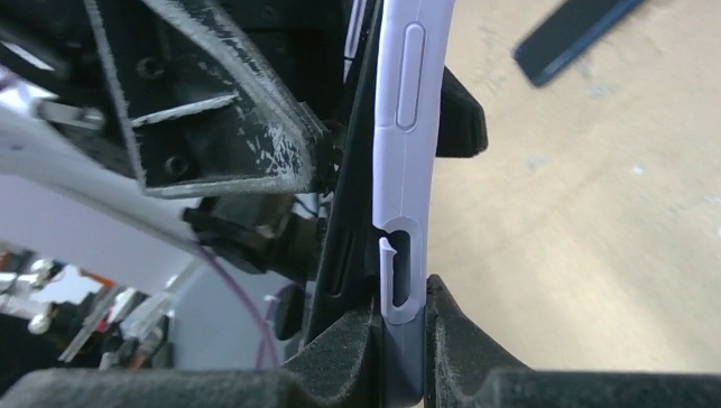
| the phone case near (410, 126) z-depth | 9.2 cm |
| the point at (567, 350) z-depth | 26.9 cm |
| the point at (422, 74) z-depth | 8.8 cm |
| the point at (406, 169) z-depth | 9.5 cm |
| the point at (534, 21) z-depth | 46.2 cm |
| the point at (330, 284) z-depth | 11.5 cm |
